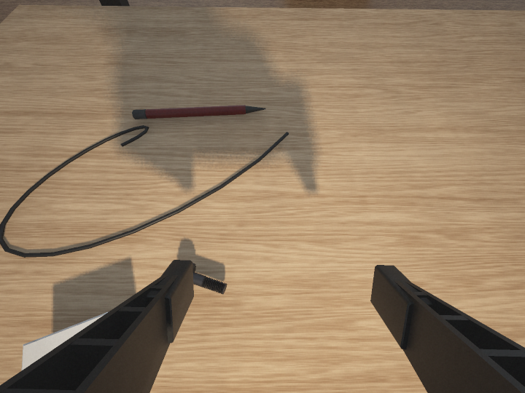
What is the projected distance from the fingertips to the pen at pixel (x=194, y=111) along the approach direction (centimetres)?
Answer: 17.2 cm
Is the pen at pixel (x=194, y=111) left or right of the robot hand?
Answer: left
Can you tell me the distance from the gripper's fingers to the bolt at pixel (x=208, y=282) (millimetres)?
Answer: 75 mm
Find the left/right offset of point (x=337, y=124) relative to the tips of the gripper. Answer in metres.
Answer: 0.070 m to the right
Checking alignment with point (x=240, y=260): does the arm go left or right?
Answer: left
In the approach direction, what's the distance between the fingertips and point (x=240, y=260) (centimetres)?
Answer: 7.2 cm
